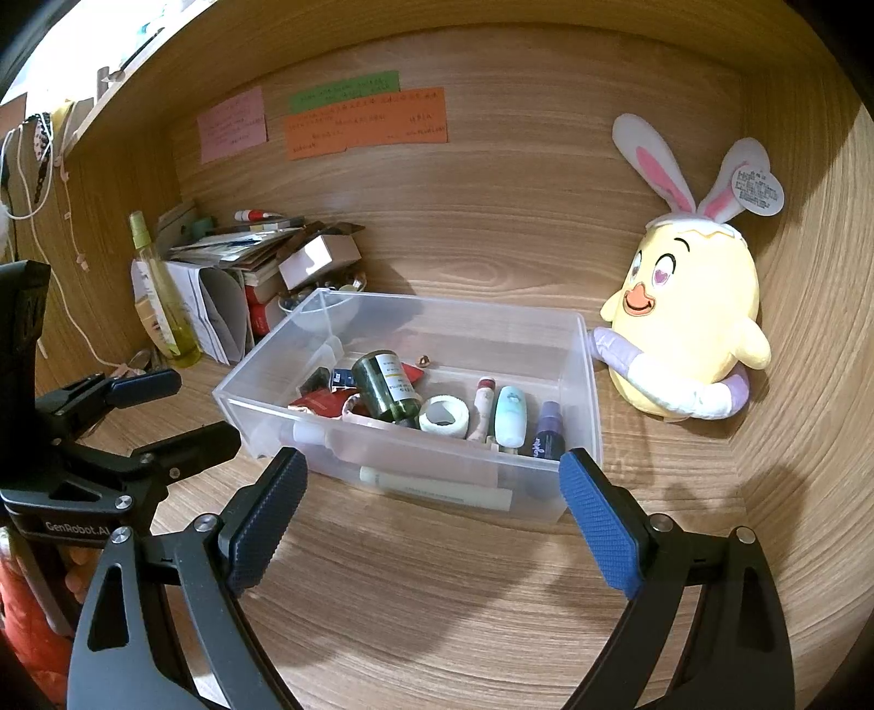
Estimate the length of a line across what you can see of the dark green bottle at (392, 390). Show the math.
Actual size ≈ 3.8 cm
Endpoints: (365, 405), (410, 382)
Size in pixels = √((410 − 365)² + (405 − 382)²) = 51 px
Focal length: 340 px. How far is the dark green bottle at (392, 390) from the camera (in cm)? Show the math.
Depth = focal length × actual size / size in pixels = 340 × 3.8 / 51 = 25.3 cm
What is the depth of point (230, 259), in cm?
29.5
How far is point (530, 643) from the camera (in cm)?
14.0
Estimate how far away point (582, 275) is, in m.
0.339
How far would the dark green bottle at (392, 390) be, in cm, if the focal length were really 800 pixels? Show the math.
Depth = focal length × actual size / size in pixels = 800 × 3.8 / 51 = 59.6 cm
